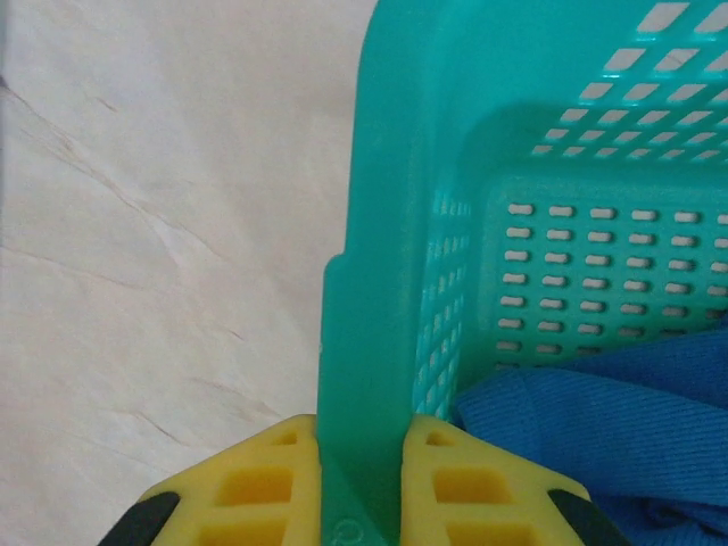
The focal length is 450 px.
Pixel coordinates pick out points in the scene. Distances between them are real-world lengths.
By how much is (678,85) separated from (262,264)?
148 millimetres

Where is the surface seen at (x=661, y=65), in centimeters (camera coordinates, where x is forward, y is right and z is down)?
(10.2, 7.0, -4.8)

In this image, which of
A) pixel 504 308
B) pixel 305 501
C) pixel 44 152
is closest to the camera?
pixel 305 501

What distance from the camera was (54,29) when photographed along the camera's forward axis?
0.604 ft

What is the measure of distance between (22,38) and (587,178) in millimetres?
236

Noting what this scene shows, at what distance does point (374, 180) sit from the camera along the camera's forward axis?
0.073 metres

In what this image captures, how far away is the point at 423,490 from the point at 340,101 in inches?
5.94

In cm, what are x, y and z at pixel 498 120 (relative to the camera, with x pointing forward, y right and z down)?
(12.5, 4.0, -4.4)

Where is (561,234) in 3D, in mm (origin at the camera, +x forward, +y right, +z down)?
(164, 75, -15)

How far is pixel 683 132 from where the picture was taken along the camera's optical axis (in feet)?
0.419

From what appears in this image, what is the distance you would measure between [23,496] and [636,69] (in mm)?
294

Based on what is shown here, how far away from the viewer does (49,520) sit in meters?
0.214

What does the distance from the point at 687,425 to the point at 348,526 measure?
10.9cm

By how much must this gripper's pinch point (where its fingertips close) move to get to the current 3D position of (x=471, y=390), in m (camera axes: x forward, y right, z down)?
(0.056, 0.037, 0.004)

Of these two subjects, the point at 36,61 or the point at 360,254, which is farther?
the point at 36,61

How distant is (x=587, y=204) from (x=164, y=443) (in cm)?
20.4

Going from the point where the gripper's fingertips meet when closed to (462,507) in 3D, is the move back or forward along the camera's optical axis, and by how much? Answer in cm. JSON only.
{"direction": "back", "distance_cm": 3.4}

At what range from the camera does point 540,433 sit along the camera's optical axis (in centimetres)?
14.1

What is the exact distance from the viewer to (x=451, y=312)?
0.139 metres

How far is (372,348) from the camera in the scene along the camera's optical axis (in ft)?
0.244

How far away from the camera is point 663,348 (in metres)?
0.151

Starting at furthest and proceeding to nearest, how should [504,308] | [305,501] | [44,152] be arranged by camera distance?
[44,152] → [504,308] → [305,501]

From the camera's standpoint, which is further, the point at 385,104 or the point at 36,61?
the point at 36,61

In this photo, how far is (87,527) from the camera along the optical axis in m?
0.212

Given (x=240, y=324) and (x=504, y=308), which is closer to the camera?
(x=504, y=308)

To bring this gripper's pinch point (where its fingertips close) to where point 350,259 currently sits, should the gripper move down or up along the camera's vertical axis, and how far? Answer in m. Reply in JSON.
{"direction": "up", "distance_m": 0.038}

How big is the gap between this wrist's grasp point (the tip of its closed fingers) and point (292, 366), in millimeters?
103
